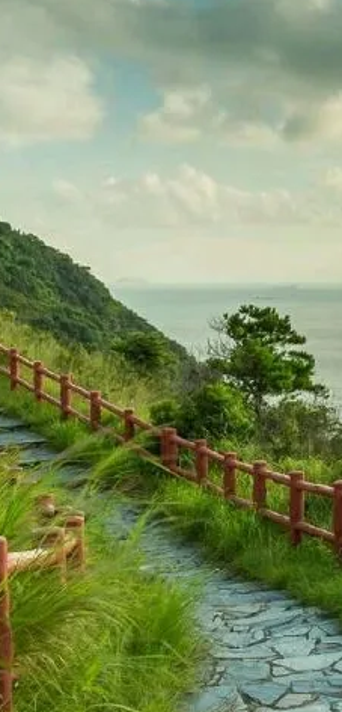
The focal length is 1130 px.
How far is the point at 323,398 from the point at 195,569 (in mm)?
11284

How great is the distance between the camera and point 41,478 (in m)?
6.71

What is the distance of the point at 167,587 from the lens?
7266 mm

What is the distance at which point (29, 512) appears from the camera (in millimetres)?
6312

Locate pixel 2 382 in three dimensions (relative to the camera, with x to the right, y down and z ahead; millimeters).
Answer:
(-3049, 478, 20261)

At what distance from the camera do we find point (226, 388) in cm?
1567

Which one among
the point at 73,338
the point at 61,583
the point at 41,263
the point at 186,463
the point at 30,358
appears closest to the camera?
the point at 61,583

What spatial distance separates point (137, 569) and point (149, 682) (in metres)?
1.20

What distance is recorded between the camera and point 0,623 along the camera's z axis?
4.82m

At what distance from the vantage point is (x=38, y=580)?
18.3 ft

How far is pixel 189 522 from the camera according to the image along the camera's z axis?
11534 millimetres

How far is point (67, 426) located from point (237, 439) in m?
3.12

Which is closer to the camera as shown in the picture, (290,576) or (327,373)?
(290,576)

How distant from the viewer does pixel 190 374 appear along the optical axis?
23.8 metres

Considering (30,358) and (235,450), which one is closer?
(235,450)

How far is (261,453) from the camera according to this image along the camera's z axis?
583 inches

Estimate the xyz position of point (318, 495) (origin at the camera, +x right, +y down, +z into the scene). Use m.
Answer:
(1.45, 1.37, 11.11)

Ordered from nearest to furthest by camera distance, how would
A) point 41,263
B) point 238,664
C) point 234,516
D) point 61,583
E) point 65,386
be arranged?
point 61,583
point 238,664
point 234,516
point 65,386
point 41,263

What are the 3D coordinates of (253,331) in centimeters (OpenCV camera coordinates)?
(170, -51, 2327)

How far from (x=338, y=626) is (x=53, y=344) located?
1761cm

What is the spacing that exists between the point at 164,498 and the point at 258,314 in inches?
459

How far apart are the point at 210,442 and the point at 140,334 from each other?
33.8 feet

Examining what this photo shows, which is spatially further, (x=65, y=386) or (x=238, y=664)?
(x=65, y=386)
